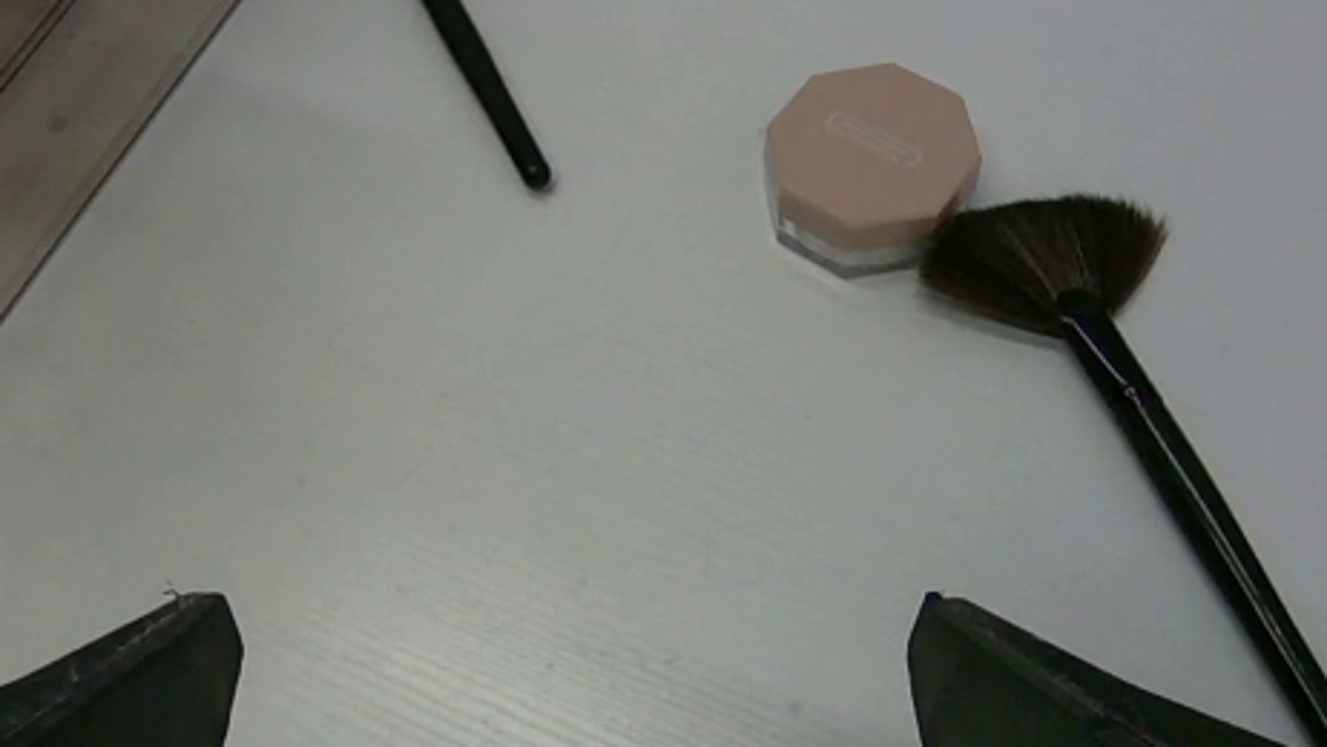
**Question:** Looking at this photo, what's the depth of the fan brush?
**Answer:** about 32.7 centimetres

**Question:** What's the grasp width for the round pink compact?
**Answer:** about 6.5 centimetres

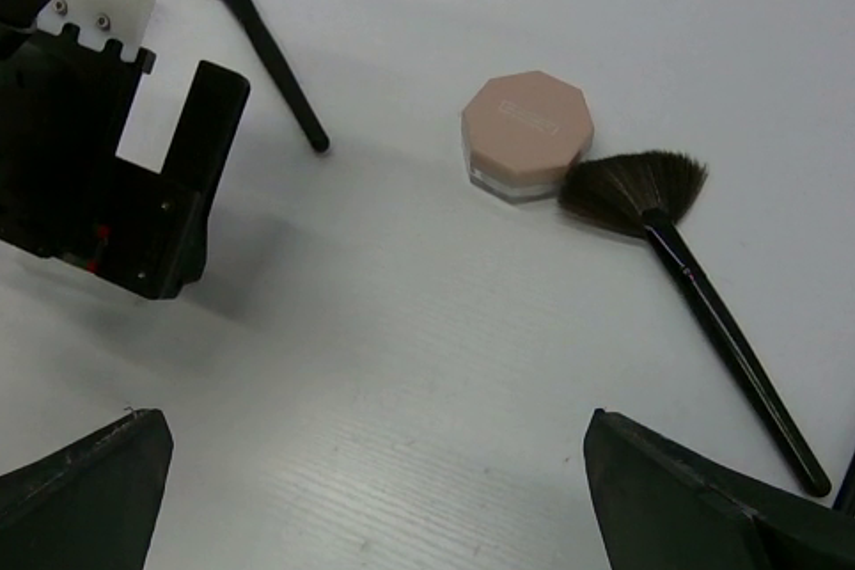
**Question:** Looking at this photo, what's the depth of the pink compact?
**Answer:** about 35.3 centimetres

**Question:** What's the grasp width for the pink compact?
**Answer:** about 6.5 centimetres

